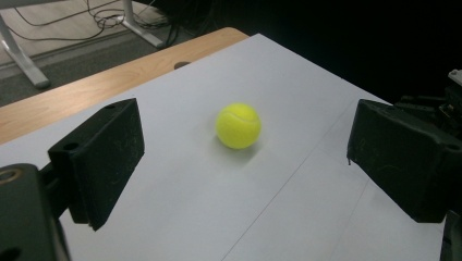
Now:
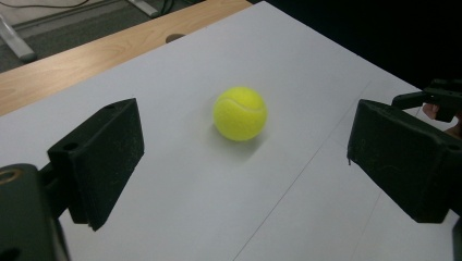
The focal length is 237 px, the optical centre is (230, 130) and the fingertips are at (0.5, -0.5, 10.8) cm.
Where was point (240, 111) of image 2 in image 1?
[238, 122]
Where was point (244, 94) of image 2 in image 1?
[241, 108]
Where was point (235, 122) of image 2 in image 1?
[234, 131]
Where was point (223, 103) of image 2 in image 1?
[224, 116]
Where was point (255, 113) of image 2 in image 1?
[251, 124]
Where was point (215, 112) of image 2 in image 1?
[217, 124]
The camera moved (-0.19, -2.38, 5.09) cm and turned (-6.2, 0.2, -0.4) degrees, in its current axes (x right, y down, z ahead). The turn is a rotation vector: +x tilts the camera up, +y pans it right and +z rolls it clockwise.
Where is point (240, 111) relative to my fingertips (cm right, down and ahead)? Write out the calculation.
Same point in image 1: (238, 122)
Lens distortion: small
Without the rotation = (238, 122) rotated by (6.2, -0.2, 0.4) degrees = (237, 96)
Parallax in y = 96 - 111 = -15 px
Pixels from centre = 96 - 130 = -34 px
Depth = (focal length * move down - pixels from centre * move ahead) / parallax = (237 * (-2.38) - (-34) * 5.09) / (-15) = (-564.06 - (-173.06)) / (-15) = -391 / (-15) = 26.1 cm
Right of the camera = (x - centre x) * depth / focal length = (240 - 230) * 26.1 / 237 = 1.1 cm
Down from the camera = (y - centre y) * depth / focal length = (111 - 130) * 26.1 / 237 = -2.1 cm
From the fingertips = (right, down, depth) - fingertips = (1.1, -2.1, 26.1) - (0.5, -0.5, 10.8) = (0.6, -1.6, 15.3) cm
Between the fingers? no
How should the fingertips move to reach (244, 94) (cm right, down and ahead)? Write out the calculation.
Same point in image 1: (241, 108)
Lens distortion: small
Without the rotation = (241, 108) rotated by (6.2, -0.2, 0.4) degrees = (241, 82)
Parallax in y = 82 - 94 = -12 px
Pixels from centre = 82 - 130 = -48 px
Depth = (focal length * move down - pixels from centre * move ahead) / parallax = (237 * (-2.38) - (-48) * 5.09) / (-12) = (-564.06 - (-244.32)) / (-12) = -319.74 / (-12) = 26.6 cm
Right of the camera = (x - centre x) * depth / focal length = (244 - 230) * 26.6 / 237 = 1.6 cm
Down from the camera = (y - centre y) * depth / focal length = (94 - 130) * 26.6 / 237 = -4.0 cm
From the fingertips = (right, down, depth) - fingertips = (1.6, -4.0, 26.6) - (0.5, -0.5, 10.8) = (1.1, -3.5, 15.8) cm
Between the fingers? no
